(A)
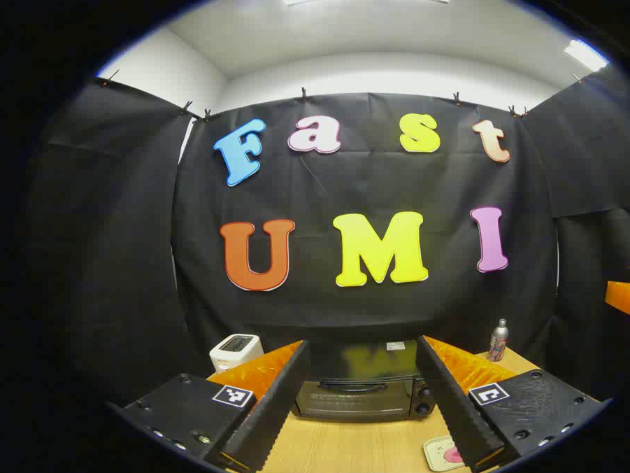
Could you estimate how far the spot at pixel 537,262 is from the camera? 55.3 cm
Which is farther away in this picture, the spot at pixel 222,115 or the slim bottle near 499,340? the spot at pixel 222,115
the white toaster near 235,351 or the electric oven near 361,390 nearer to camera the electric oven
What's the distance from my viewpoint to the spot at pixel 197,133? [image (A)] 92.0 cm
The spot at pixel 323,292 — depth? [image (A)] 72.3 cm
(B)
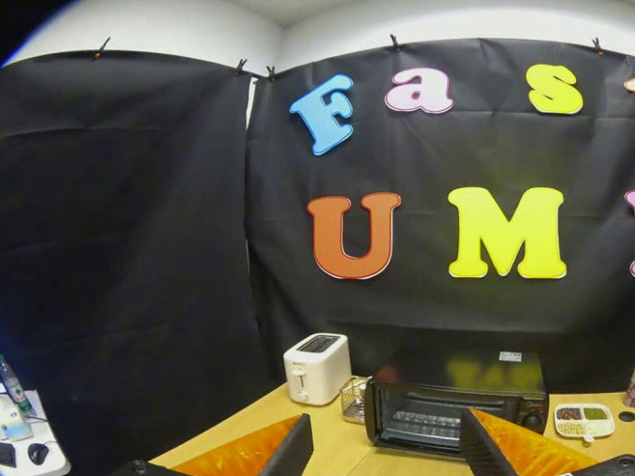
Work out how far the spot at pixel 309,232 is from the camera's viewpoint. 98.6 cm
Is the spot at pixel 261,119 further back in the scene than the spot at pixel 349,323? yes
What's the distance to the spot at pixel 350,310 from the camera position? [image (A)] 69.4 cm
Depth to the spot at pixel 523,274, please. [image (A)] 57.1 cm
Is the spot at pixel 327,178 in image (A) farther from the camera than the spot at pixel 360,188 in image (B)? no
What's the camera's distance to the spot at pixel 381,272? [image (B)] 85.1 cm
